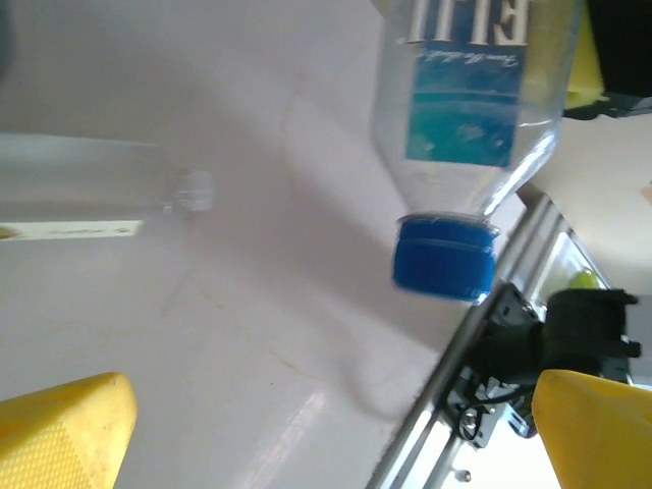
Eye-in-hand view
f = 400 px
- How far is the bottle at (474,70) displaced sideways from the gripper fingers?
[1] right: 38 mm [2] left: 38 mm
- [1] right: 38 mm
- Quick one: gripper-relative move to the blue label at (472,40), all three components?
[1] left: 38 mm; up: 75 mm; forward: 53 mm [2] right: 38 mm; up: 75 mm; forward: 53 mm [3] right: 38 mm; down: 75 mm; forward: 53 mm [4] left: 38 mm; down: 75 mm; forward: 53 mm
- [2] right: 38 mm; up: 75 mm; forward: 53 mm
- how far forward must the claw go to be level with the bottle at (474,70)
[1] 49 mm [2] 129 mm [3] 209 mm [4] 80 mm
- [1] 49 mm
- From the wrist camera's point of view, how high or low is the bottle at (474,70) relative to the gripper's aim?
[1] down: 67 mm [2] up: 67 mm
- [2] up: 67 mm
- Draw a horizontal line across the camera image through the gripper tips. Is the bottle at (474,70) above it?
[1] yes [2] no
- [1] yes
